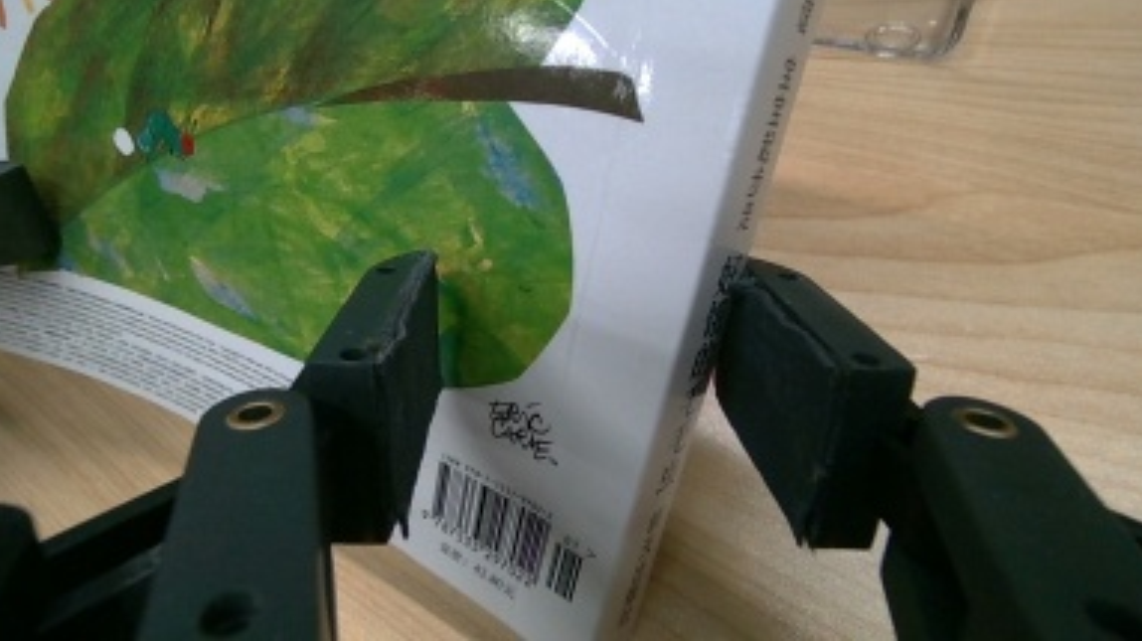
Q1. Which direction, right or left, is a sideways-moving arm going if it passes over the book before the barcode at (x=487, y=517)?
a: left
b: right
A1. b

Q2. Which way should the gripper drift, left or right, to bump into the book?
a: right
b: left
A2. b

